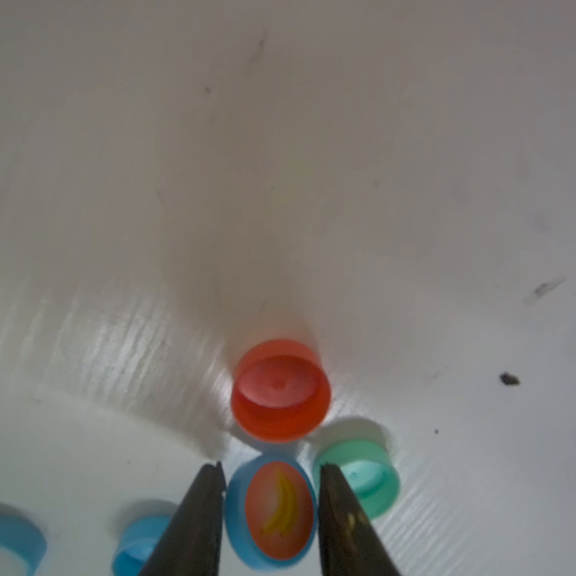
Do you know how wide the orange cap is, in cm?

2.6 cm

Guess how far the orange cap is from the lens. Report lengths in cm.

9.2 cm

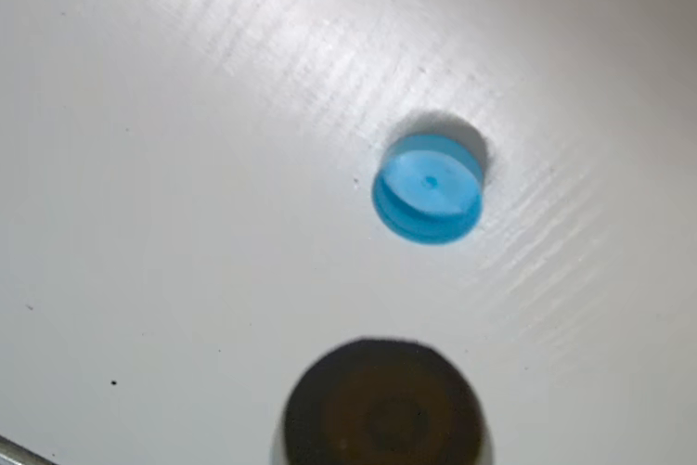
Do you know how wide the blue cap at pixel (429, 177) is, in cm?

2.5 cm

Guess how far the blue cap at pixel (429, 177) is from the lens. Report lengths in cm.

14.4 cm

